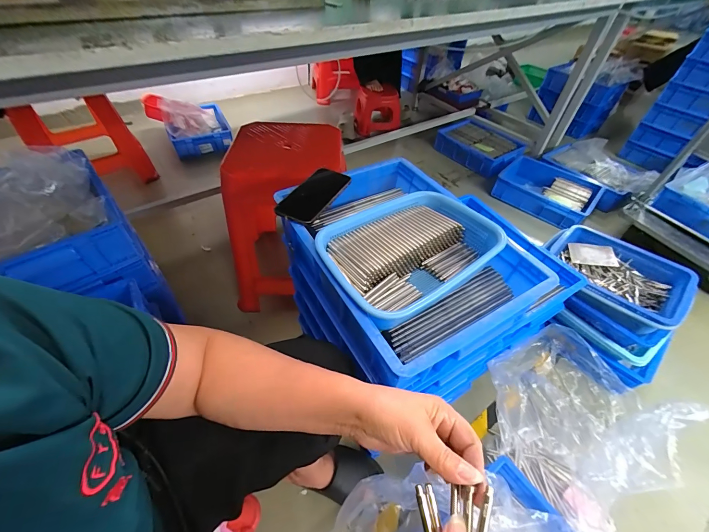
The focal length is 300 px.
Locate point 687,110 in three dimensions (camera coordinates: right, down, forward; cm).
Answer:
(166.9, -78.0, 150.9)

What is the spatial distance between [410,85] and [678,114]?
5.488ft

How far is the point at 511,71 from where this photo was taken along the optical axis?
2.268 m

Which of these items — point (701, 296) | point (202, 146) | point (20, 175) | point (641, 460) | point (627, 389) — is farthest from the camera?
point (202, 146)

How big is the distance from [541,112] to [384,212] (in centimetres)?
234.6

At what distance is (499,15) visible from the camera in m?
0.717

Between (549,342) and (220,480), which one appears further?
(549,342)

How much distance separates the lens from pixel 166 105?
1.370 m

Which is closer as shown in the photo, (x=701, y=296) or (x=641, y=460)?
(x=641, y=460)

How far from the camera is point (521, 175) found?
1.529 m

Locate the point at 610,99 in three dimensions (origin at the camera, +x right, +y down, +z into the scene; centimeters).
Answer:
(154.6, -100.9, 181.7)

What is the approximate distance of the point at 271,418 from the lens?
0.312m

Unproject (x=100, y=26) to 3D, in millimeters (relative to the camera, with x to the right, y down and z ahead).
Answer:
(-354, -334, 419)

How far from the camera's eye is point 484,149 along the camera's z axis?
1.667 m

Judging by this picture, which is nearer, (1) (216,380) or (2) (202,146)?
(1) (216,380)

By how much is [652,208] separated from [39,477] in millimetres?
1682

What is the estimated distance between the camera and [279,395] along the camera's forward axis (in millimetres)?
315

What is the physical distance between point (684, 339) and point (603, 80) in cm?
165.1

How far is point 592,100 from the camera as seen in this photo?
1789mm

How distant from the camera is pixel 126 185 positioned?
140.4 cm

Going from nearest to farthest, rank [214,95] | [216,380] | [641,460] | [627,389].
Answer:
[216,380], [641,460], [627,389], [214,95]

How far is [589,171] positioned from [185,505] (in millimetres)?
1894

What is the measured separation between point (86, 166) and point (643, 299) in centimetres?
143.0
